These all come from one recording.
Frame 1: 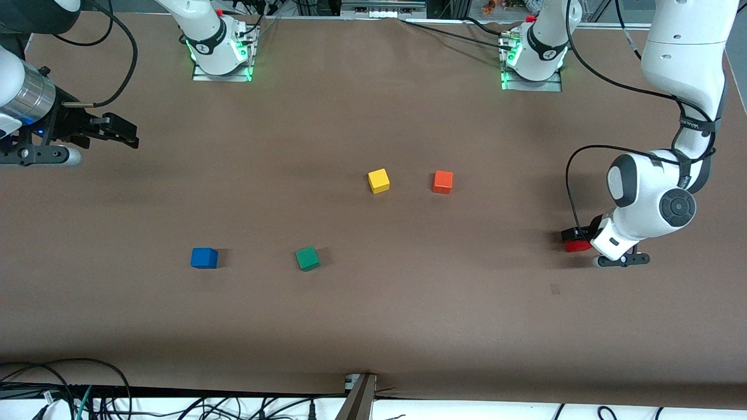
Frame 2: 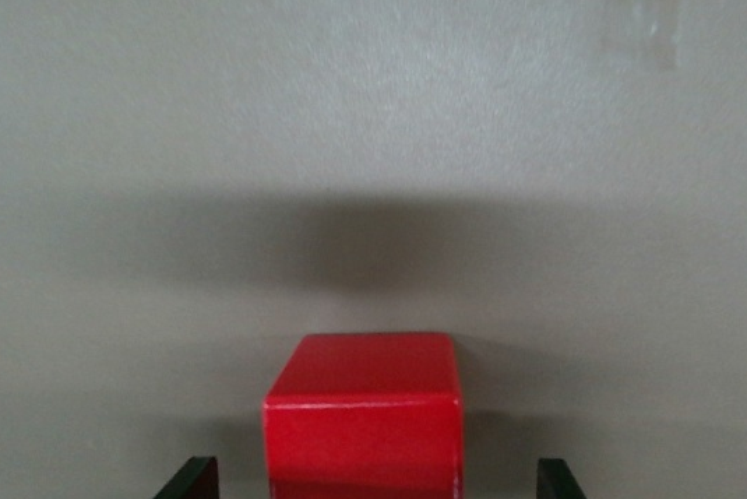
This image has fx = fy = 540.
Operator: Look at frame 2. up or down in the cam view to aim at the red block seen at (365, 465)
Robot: Go up to aim at the red block seen at (365, 465).
